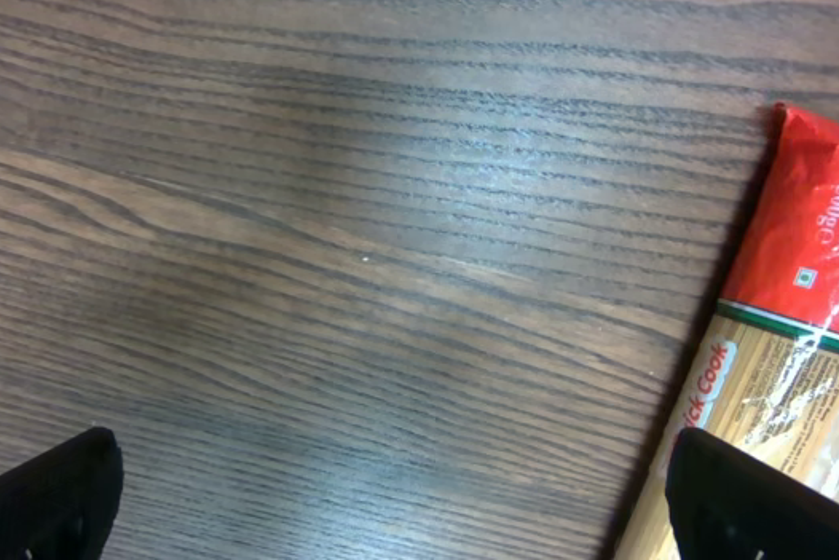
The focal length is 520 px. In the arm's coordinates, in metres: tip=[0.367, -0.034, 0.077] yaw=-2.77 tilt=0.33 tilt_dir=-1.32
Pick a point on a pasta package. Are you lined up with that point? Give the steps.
Pasta package: pixel (783, 374)
Going straight down, the gripper lands at: (374, 339)
Error right in the picture ~ 0.132 m
Error up in the picture ~ -0.006 m
Picture right, in the arm's axes = (cos(yaw), sin(yaw)) = (cos(-2.77), sin(-2.77)) = (-0.932, -0.363)
Picture up, in the arm's axes = (-sin(yaw), cos(yaw)) = (0.363, -0.932)
Move = error right * picture right + error up * picture up = 0.132 * (-0.932, -0.363) + (-0.006) * (0.363, -0.932) = (-0.125, -0.042) m
New position = tip + move = (0.367, -0.034) + (-0.125, -0.042) = (0.242, -0.076) m
Distance to move = sqrt((-0.125)**2 + (-0.042)**2) = 0.132 m
Lined up (within 0.02 m)? 0.132 >= 0.02, so no
